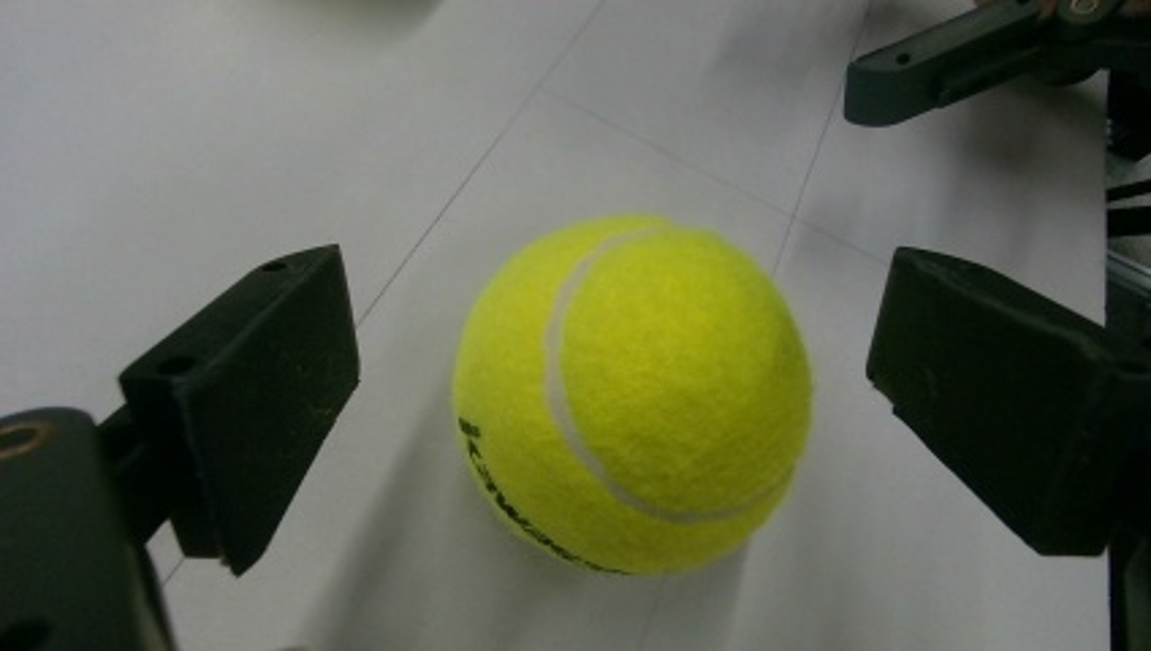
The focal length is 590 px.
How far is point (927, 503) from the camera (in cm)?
15.4
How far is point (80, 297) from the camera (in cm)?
13.5
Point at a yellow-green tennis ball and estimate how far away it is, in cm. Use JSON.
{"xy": [633, 375], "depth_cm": 8.3}
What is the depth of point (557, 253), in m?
0.097
